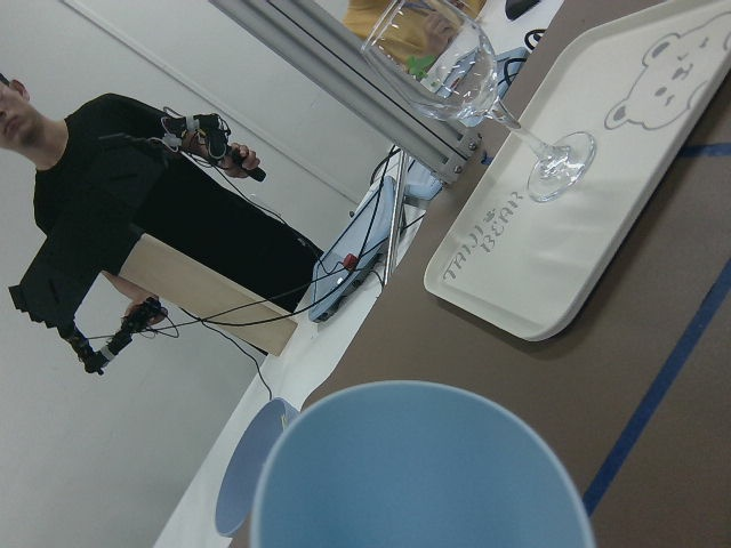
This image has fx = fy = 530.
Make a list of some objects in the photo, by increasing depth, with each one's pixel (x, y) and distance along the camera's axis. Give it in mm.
clear wine glass: [440, 59], 385 mm
white tray: [639, 82], 428 mm
aluminum profile beam: [302, 32], 543 mm

